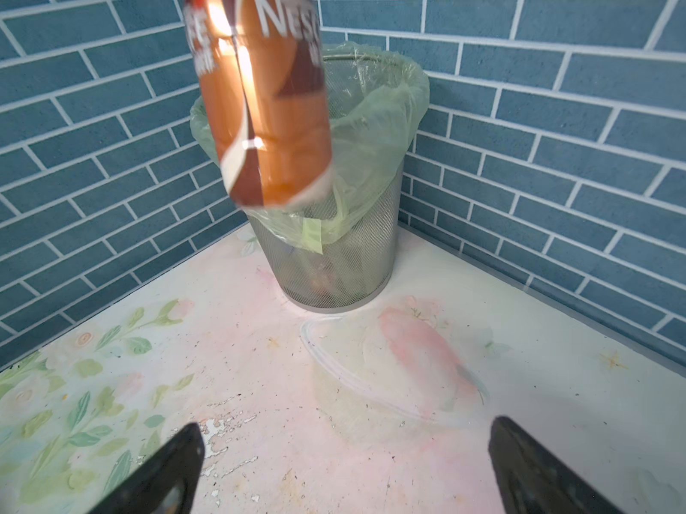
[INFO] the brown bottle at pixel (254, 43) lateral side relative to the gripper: left
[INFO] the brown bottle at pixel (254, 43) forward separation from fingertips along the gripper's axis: 7.9 cm
